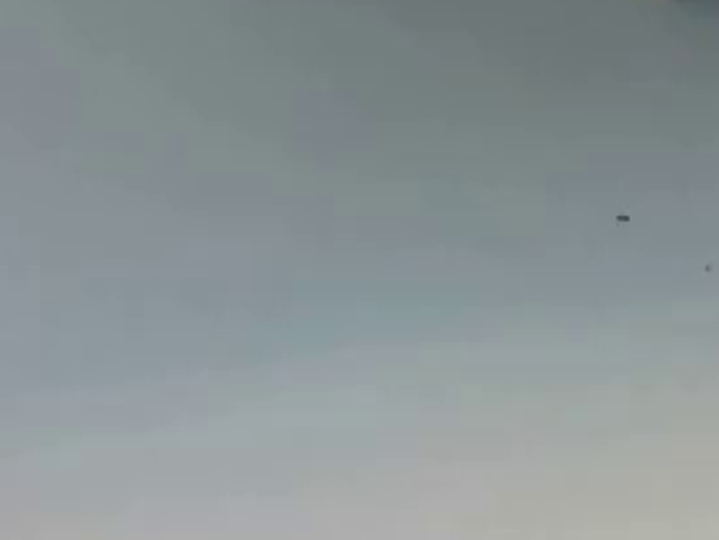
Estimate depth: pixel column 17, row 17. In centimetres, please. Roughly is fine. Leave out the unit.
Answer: 48
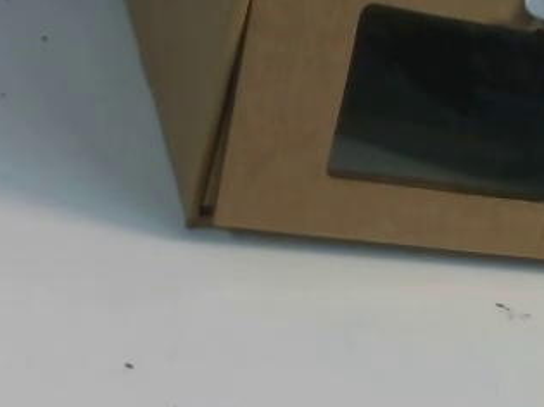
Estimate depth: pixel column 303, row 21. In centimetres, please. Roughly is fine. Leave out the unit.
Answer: 42
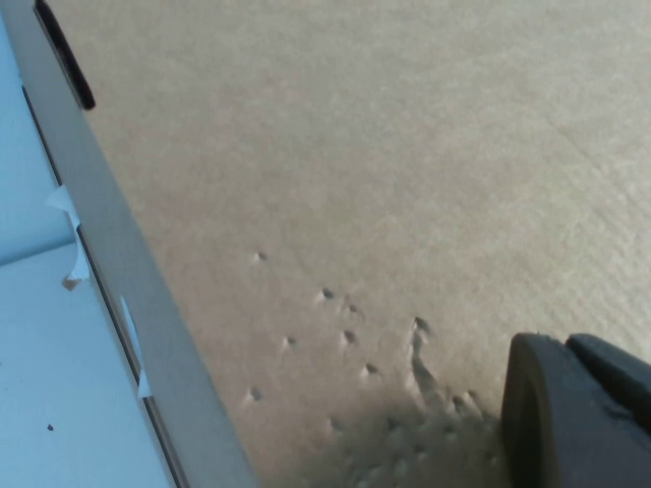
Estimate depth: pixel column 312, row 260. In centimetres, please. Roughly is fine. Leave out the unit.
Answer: 13
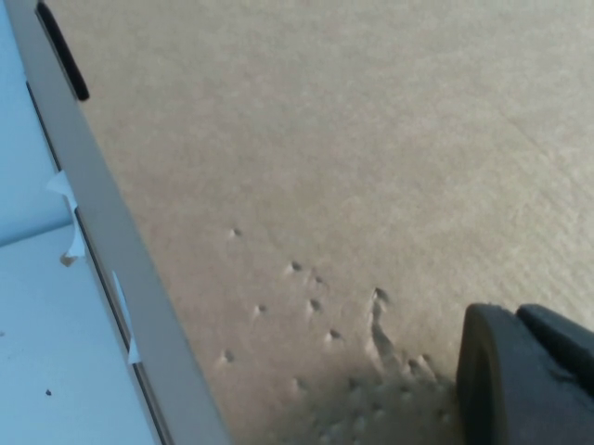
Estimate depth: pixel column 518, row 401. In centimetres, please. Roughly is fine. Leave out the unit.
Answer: 8
